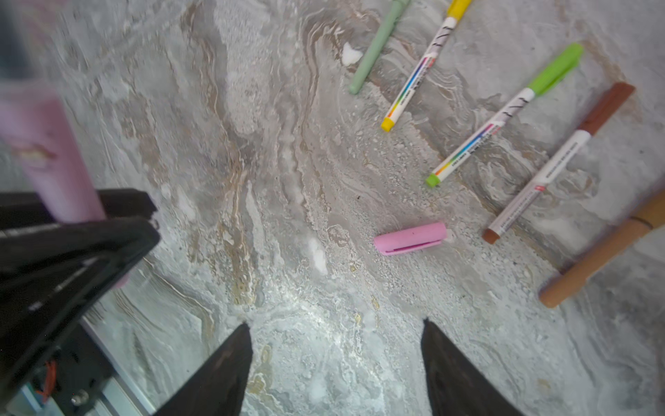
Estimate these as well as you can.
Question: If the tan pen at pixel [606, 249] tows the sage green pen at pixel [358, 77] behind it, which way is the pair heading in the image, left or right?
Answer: right

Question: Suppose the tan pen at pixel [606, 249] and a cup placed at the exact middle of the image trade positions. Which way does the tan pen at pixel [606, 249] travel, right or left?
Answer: left

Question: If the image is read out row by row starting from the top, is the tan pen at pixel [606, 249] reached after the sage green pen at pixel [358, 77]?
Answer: yes

